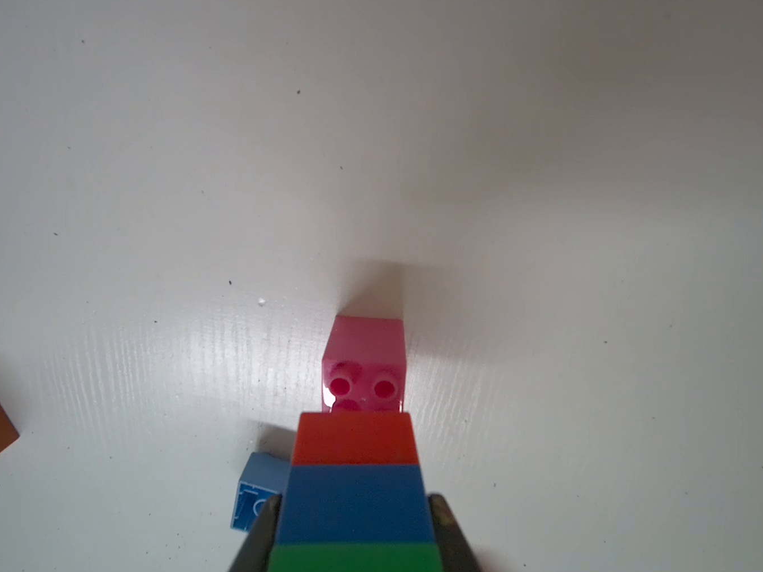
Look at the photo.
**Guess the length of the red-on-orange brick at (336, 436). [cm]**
3.0

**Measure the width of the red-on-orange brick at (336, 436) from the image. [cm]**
1.4

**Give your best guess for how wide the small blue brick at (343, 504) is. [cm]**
1.6

